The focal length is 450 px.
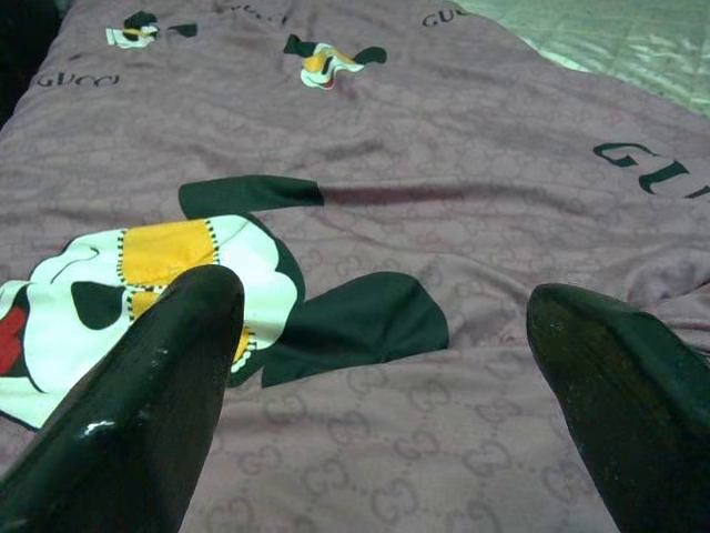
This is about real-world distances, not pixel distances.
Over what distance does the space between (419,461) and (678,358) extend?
0.120m

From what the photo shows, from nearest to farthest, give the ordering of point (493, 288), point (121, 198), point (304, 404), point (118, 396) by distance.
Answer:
point (118, 396) < point (304, 404) < point (493, 288) < point (121, 198)

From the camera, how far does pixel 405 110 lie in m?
0.433

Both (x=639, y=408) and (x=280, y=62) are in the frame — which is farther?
(x=280, y=62)

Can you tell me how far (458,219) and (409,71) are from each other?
0.270 metres

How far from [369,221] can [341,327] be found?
0.100 meters

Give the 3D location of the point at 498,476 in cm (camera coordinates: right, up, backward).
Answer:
(5.0, -7.5, -15.9)

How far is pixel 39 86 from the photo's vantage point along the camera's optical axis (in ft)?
1.810

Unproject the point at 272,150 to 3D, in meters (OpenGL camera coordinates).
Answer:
(-0.073, 0.100, -0.393)

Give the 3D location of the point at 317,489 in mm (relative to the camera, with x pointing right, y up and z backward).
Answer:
(-14, -79, -159)

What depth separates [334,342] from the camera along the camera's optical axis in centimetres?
23.4

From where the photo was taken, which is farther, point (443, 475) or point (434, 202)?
point (434, 202)

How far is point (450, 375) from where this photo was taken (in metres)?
0.194

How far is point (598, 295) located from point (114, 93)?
571 millimetres

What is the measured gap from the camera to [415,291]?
252 mm

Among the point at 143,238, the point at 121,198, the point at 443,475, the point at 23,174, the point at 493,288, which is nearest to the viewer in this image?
the point at 443,475

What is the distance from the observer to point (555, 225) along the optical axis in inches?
12.03

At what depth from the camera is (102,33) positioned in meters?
0.659

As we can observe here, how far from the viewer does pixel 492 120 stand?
0.413 meters

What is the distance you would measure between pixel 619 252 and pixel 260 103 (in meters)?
0.366

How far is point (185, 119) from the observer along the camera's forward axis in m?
0.453

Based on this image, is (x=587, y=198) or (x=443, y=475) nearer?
(x=443, y=475)

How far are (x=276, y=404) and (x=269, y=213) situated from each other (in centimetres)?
16.4
